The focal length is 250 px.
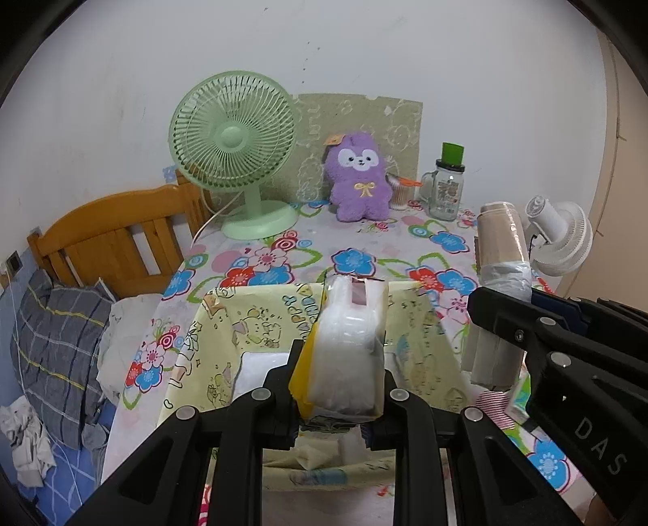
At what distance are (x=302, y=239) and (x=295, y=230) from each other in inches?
1.71

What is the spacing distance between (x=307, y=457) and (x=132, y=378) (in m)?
0.242

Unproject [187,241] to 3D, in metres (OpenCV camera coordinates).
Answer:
(-0.406, -0.121, 0.642)

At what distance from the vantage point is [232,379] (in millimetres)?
219

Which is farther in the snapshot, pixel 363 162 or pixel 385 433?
pixel 363 162

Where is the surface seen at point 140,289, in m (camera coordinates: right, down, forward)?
(-0.647, 0.025, 0.694)

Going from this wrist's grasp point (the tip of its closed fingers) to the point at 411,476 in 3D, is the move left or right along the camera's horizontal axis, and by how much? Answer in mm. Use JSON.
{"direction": "right", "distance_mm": 21}

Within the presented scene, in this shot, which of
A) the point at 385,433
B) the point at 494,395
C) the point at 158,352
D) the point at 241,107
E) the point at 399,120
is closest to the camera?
the point at 385,433

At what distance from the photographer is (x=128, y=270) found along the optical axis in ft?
2.105

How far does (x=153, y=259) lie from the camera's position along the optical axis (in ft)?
2.144

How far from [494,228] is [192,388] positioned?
0.215 metres

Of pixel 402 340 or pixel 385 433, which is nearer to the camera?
pixel 385 433

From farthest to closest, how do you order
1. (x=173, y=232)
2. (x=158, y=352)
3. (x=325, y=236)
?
(x=173, y=232)
(x=325, y=236)
(x=158, y=352)

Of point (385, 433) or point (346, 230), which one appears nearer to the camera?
point (385, 433)

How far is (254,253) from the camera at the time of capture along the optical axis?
17.19 inches

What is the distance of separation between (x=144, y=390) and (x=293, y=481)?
23.7 centimetres

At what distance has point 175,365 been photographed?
145 mm

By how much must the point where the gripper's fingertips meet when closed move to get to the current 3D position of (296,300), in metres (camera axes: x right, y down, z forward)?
(-0.026, -0.020, 0.083)

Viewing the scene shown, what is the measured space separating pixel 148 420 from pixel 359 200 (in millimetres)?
517

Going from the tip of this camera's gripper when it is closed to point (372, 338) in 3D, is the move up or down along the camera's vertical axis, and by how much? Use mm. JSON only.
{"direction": "up", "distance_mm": 18}

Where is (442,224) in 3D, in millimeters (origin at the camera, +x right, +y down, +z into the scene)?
(271, -136, 524)

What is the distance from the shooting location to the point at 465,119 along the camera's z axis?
1.656 ft

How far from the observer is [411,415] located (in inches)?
2.62

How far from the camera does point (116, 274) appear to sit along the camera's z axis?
634 millimetres

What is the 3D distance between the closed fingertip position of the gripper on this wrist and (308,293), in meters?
0.086

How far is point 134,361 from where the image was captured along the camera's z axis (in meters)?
0.247

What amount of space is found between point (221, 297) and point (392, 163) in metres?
0.568
